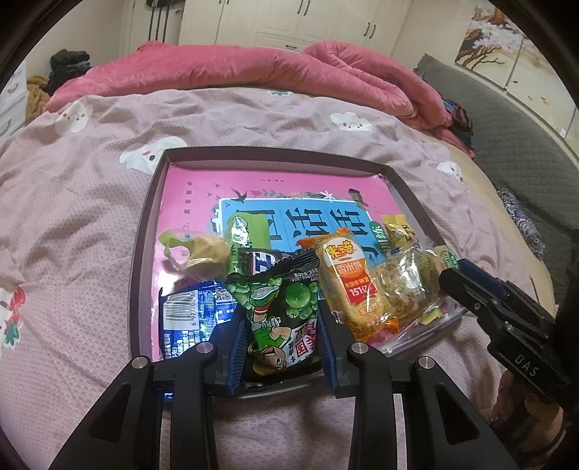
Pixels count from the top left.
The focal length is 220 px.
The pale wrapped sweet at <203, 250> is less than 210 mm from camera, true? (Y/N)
Y

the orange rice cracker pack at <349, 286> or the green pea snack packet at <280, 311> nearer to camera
green pea snack packet

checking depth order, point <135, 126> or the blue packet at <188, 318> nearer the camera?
blue packet at <188, 318>

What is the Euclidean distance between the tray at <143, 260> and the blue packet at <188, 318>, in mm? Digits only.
59

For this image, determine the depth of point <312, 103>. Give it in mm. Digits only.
394

